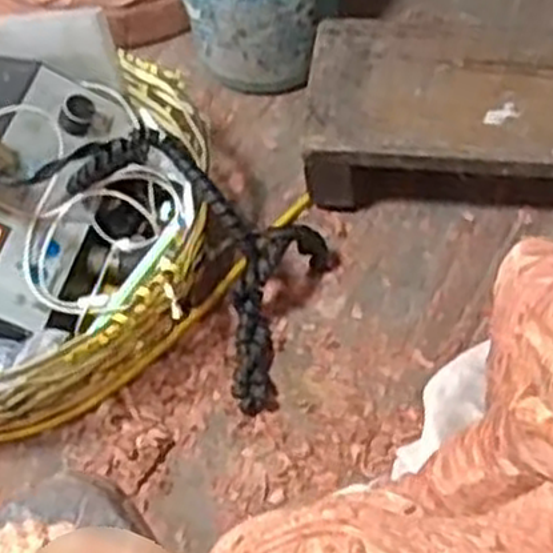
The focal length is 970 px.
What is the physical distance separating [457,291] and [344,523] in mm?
285

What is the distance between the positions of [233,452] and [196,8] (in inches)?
11.44

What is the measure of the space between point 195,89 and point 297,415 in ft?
0.88

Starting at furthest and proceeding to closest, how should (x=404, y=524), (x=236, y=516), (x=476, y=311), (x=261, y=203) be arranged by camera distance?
1. (x=261, y=203)
2. (x=476, y=311)
3. (x=236, y=516)
4. (x=404, y=524)

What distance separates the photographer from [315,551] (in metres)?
0.32

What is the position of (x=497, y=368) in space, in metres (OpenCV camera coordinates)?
(0.089, 0.037, 0.383)

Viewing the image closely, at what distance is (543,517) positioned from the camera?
13.01 inches

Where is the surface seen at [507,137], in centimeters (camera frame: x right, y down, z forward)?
(13.6, -8.1, 56.8)

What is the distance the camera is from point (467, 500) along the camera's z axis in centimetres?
36.7

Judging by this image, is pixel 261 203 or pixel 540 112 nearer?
pixel 540 112

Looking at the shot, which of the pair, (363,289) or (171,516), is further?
(363,289)

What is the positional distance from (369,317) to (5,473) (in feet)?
0.75

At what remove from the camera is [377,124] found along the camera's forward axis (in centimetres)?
57.9

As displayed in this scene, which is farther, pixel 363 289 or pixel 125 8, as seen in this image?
pixel 125 8

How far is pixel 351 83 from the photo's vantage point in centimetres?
59.4

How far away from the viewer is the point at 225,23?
63.9cm

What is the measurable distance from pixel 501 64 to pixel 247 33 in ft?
0.55

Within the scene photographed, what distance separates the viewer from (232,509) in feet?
1.73

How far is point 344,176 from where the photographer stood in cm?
59.6

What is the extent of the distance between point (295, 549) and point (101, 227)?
0.32 metres

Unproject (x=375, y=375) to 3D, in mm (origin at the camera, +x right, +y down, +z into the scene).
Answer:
(58, 58, 562)

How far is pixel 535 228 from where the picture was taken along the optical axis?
1.995 ft

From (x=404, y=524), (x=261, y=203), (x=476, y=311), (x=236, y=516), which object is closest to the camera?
(x=404, y=524)
